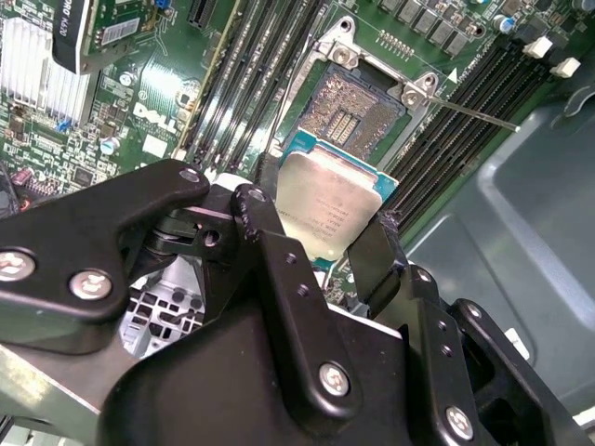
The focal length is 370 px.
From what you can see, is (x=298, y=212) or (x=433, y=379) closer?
(x=433, y=379)

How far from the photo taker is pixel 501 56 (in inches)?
7.63

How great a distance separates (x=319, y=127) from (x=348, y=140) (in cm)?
2.0

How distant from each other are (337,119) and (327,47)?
3.9 cm

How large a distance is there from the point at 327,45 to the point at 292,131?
0.051m

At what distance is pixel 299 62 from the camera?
19.9 centimetres

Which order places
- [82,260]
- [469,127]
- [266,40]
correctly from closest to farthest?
[82,260] < [266,40] < [469,127]

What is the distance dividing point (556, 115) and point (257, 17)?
17.1cm

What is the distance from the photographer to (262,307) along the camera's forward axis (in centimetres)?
7.7

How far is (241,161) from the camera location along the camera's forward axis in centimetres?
23.4

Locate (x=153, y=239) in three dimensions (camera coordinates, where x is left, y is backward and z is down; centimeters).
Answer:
(3.7, -9.6, 0.5)

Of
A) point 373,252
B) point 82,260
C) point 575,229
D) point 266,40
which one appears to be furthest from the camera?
point 266,40

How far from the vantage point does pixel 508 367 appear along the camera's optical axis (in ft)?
0.308

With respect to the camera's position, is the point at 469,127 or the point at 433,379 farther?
the point at 469,127

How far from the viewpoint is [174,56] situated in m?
0.200

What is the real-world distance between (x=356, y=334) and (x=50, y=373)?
6.0cm

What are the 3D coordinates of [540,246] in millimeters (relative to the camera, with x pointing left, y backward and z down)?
(-118, -175, 12)

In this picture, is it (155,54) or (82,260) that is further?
(155,54)

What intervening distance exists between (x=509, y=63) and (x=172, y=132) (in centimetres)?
19.4

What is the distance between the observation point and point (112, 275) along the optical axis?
6.3 centimetres

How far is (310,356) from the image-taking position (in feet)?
0.205

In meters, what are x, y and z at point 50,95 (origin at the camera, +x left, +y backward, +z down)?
(0.137, -0.203, -0.070)

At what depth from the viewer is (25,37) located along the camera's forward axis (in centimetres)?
18.8
